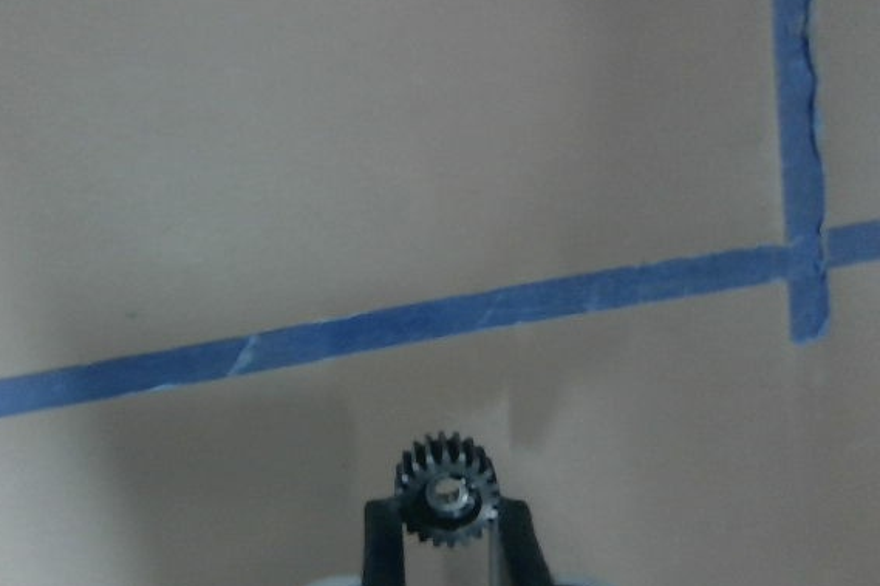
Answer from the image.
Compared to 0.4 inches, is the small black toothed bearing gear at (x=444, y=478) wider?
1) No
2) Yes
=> 2) Yes
